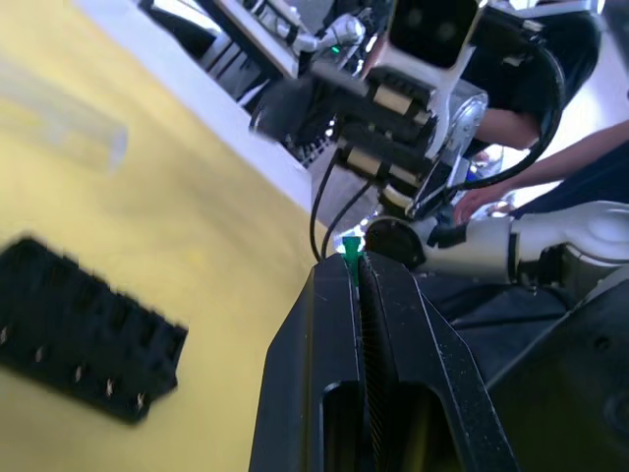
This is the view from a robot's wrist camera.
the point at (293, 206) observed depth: 573 millimetres
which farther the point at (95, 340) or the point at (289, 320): the point at (95, 340)
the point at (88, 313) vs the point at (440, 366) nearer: the point at (440, 366)
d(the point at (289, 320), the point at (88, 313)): 149 millimetres
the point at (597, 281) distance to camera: 307 millimetres
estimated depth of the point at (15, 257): 170 millimetres
